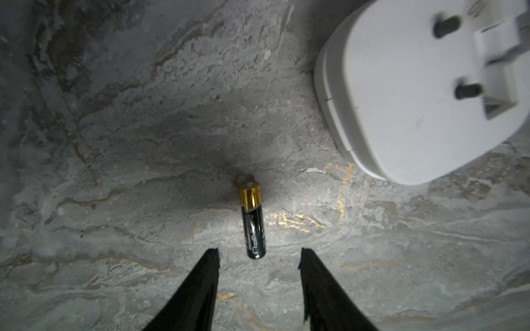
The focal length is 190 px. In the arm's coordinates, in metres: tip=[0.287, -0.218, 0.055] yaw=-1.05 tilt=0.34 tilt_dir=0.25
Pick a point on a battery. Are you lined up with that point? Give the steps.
Battery: pixel (249, 186)
Going straight down, the gripper lands at: (257, 230)
Gap right in the picture ≈ -0.005 m
Gap up in the picture ≈ 0.028 m
Picture right, in the arm's axes = (cos(yaw), sin(yaw)) = (cos(-1.05), sin(-1.05)) = (0.498, -0.867)
Picture up, in the arm's axes = (-sin(yaw), cos(yaw)) = (0.867, 0.498)
Move = gap right × picture right + gap up × picture up = -0.005 × (0.498, -0.867) + 0.028 × (0.867, 0.498) = (0.022, 0.018) m
Goal = tip + move = (0.287, -0.218) + (0.022, 0.018) = (0.309, -0.200) m
Distance to move = √(0.022² + 0.018²) = 0.028 m
Lined up (within 0.02 m)? 0.028 ≥ 0.02, so no
